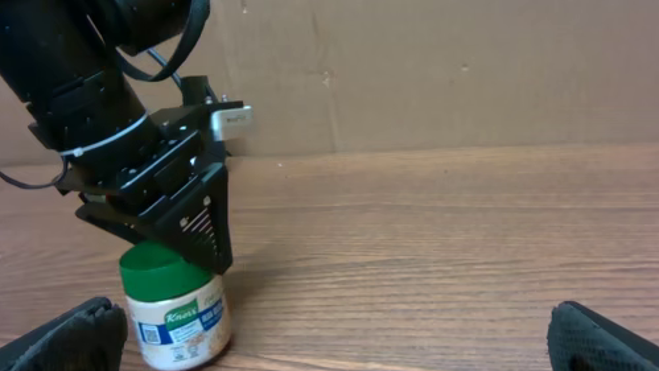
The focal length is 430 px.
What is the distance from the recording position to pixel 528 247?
15.57 inches

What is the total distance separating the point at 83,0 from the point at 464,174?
1.446 feet

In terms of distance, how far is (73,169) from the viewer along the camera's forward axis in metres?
0.282

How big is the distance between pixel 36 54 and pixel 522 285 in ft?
1.227

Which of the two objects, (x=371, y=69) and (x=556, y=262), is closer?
(x=556, y=262)

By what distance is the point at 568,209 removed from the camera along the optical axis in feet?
1.440

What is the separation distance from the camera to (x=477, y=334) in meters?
0.318

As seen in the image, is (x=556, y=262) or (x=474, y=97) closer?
(x=556, y=262)

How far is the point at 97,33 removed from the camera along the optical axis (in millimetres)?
257

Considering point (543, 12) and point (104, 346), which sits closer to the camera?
point (104, 346)

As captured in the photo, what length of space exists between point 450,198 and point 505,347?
0.705ft

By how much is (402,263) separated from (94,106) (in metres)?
0.283

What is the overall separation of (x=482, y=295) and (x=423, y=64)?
33.7cm

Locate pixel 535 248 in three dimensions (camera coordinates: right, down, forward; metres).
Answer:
(0.191, 0.059, 0.392)

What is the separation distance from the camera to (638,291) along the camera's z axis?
329 millimetres

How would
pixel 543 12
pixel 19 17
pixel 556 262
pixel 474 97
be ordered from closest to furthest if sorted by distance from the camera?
1. pixel 19 17
2. pixel 556 262
3. pixel 543 12
4. pixel 474 97

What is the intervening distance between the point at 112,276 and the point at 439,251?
1.104 ft

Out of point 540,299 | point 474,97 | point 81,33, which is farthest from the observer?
point 474,97

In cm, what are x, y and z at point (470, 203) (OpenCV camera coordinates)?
(16.0, 2.1, 47.8)

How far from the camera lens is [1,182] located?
2.513 ft

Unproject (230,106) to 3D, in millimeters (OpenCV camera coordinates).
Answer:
(-76, -62, 333)

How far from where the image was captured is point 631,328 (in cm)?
30.1

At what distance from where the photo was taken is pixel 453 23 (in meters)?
0.537
